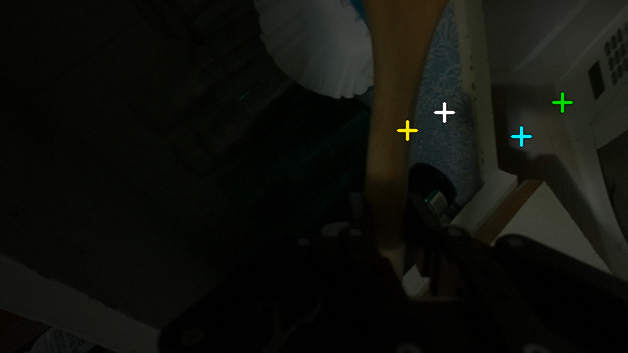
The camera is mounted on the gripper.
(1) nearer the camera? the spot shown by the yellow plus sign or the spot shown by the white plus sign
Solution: spot shown by the yellow plus sign
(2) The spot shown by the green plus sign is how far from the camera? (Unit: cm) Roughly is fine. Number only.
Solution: 38
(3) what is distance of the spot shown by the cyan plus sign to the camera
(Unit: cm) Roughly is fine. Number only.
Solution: 45
